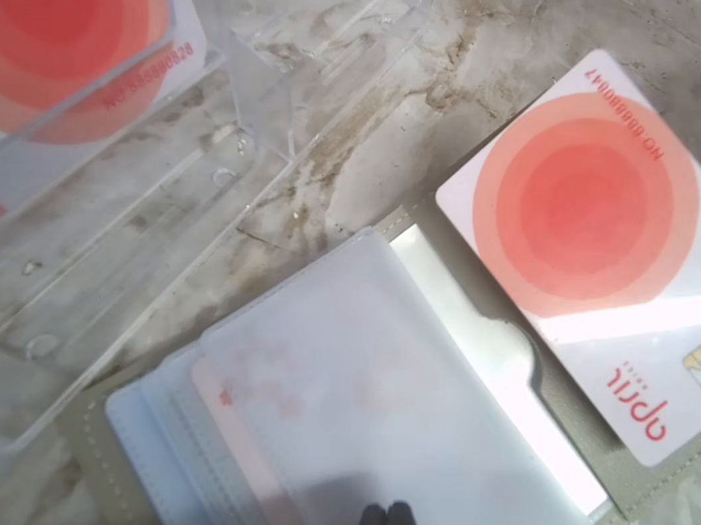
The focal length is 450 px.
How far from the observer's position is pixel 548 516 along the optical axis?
0.335 ft

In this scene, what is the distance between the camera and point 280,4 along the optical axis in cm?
17.7

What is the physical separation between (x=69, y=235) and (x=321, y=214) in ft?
0.22

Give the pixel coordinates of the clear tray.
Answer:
(31,286)

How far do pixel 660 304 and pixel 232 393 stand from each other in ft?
0.34

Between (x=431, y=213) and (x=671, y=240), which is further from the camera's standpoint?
(x=431, y=213)

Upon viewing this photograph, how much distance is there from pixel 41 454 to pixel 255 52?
12.5 cm

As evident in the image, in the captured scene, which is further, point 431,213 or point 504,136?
point 431,213

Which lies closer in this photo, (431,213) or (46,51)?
(46,51)

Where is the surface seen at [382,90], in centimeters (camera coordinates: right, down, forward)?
(1.3, -6.1, 17.1)

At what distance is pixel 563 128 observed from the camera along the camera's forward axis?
0.360 ft

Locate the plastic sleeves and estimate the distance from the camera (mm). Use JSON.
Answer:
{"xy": [377, 384], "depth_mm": 108}

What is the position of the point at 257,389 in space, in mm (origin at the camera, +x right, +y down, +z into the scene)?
(-21, 27, 105)

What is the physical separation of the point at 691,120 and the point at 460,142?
137 millimetres

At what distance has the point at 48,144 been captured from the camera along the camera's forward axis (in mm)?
98

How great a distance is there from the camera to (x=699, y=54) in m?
0.24

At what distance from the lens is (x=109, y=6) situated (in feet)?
0.33

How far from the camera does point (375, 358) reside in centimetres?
11.0

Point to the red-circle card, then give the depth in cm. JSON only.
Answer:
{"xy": [585, 205], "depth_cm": 10.8}

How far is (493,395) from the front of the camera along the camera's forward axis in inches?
4.63
